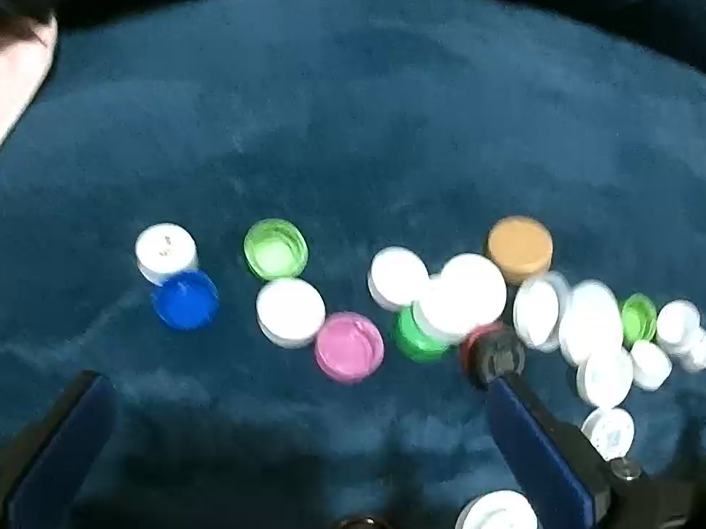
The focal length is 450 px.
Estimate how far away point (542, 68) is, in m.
0.37
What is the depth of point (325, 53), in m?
0.34
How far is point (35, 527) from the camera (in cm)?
6.2
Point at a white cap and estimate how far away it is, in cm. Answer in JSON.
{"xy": [289, 308], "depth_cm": 20.1}
